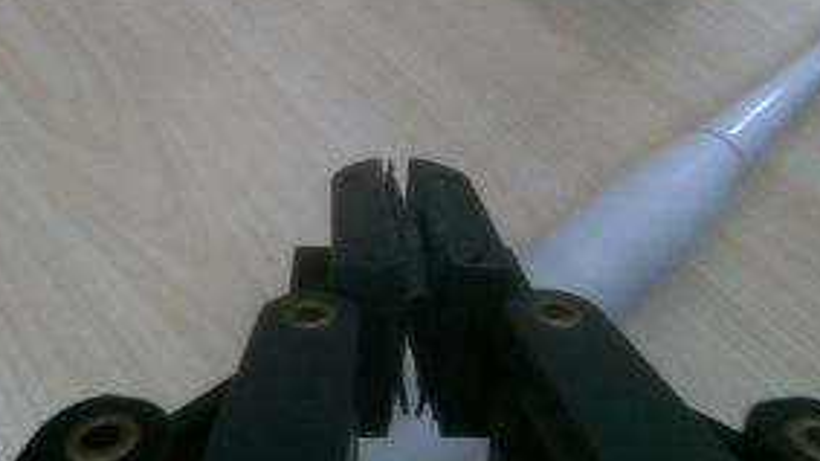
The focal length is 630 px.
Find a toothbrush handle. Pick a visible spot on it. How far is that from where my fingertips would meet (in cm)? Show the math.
Where the fingertips would meet: pixel (384, 204), depth ≈ 11.2 cm
Toothbrush handle: pixel (615, 244), depth ≈ 13.8 cm
Forward = object depth − fingertip depth = 13.8 − 11.2 = 2.6 cm
Right of the fingertips ≈ 5.3 cm
Down from the fingertips ≈ 1.0 cm
Straight-line distance = √(forward² + right² + down²) = √(2.6² + 5.3² + 1.0²) = 6.0 cm
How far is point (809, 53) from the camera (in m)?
0.176
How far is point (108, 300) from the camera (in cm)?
15.9
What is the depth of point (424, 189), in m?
0.093
